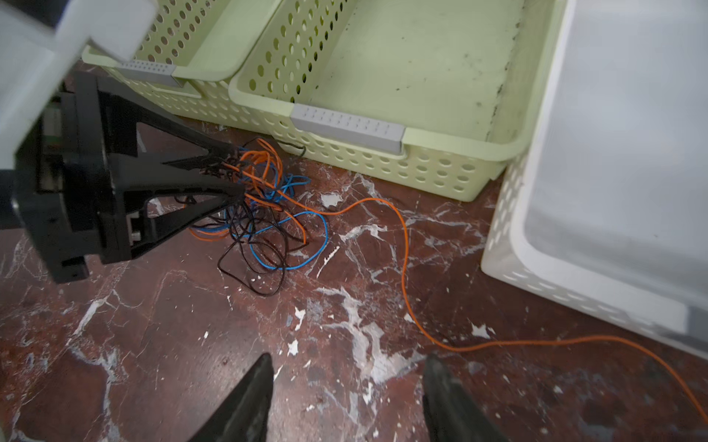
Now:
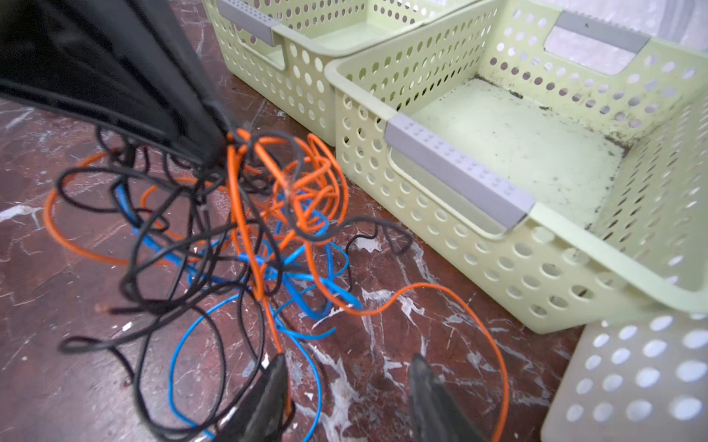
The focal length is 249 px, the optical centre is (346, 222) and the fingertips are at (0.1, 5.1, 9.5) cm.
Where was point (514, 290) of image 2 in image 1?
[438, 182]
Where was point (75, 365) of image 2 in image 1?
[191, 368]
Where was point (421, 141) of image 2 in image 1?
[317, 121]
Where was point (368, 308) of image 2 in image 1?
[348, 246]
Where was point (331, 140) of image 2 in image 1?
[268, 132]
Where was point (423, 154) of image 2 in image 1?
[324, 129]
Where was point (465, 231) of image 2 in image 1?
[386, 160]
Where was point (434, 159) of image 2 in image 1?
[332, 130]
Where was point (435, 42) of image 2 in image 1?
[302, 4]
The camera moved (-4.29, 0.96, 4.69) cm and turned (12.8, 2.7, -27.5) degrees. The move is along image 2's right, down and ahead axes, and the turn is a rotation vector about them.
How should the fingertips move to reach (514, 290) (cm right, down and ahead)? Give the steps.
In image 1: (438, 182)
Lens distortion: small
With the camera's turn undone = (438, 182) rotated by (-12.8, -2.7, 27.5) degrees = (421, 280)
Disparity in x = 421 - 514 = -93 px
Pixels from centre = 421 - 346 = 75 px
Depth = (focal length * move right - pixels from centre * move ahead) / disparity = (249 * (-4.29) - 75 * 4.69) / (-93) = (-1068.21 - 351.75) / (-93) = -1419.96 / (-93) = 15.3 cm
Right of the camera ~ 10.4 cm
Down from the camera ~ 3.9 cm
Offset = (right, down, depth) - fingertips = (10.4, 3.9, 15.3) - (0.1, 5.1, 9.5) = (10.3, -1.2, 5.8) cm
Between the fingers? no
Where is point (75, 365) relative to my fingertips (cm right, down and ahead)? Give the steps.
In image 1: (191, 368)
Lens distortion: small, but non-square pixels can throw off triangulation
Depth ~ 13.6 cm
Right of the camera ~ -14.9 cm
Down from the camera ~ 7.3 cm
Offset = (right, down, depth) - fingertips = (-14.9, 7.3, 13.6) - (0.1, 5.1, 9.5) = (-15.0, 2.2, 4.1) cm
Between the fingers? no
